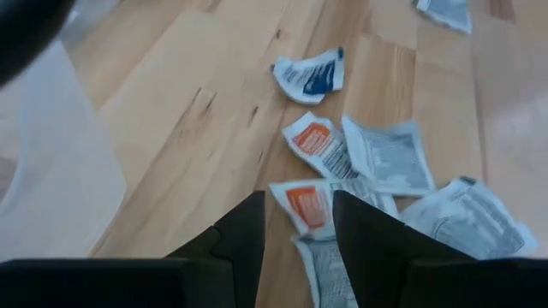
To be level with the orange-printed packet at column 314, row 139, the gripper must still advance 5.1 centimetres.
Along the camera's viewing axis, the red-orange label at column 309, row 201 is 13.6 centimetres out.
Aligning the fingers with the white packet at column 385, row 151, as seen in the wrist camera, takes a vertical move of 0.6 centimetres up.
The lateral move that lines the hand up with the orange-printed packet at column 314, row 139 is 1.1 centimetres right.
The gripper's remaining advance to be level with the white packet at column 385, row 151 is 4.9 centimetres.
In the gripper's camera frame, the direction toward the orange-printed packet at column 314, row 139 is up.
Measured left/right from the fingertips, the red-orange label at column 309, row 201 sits 0.6 centimetres right.
